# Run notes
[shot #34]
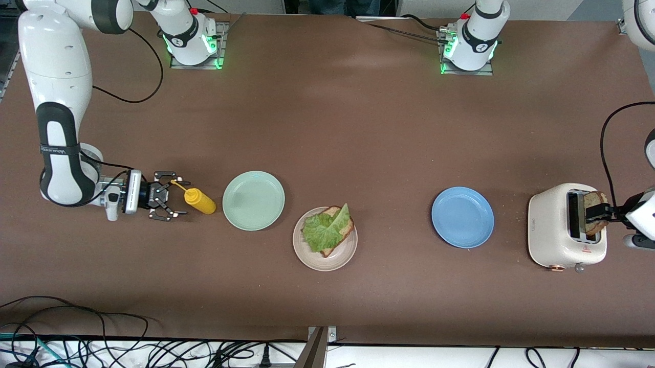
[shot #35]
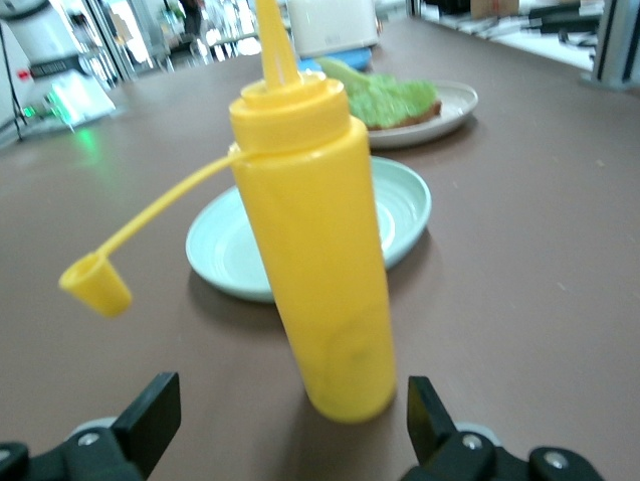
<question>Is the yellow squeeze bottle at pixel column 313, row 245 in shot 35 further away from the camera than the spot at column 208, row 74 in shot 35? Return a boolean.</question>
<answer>False</answer>
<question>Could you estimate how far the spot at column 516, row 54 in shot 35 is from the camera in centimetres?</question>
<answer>The picture puts the spot at column 516, row 54 in shot 35 at a depth of 69.5 cm.</answer>
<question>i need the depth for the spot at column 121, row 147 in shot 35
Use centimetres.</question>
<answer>Seen from the camera, the spot at column 121, row 147 in shot 35 lies at a depth of 70.9 cm.</answer>
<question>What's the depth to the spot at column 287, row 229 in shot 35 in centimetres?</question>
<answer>The camera depth at the spot at column 287, row 229 in shot 35 is 12.3 cm.</answer>
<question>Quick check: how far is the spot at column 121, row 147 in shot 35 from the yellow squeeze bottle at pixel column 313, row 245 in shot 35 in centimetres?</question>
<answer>The spot at column 121, row 147 in shot 35 and the yellow squeeze bottle at pixel column 313, row 245 in shot 35 are 70.8 cm apart.</answer>
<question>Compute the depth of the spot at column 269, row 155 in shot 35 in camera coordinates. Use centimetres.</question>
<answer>The spot at column 269, row 155 in shot 35 is at a depth of 11.2 cm.</answer>
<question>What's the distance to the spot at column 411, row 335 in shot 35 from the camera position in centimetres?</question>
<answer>The spot at column 411, row 335 in shot 35 sits 22.4 cm from the camera.</answer>
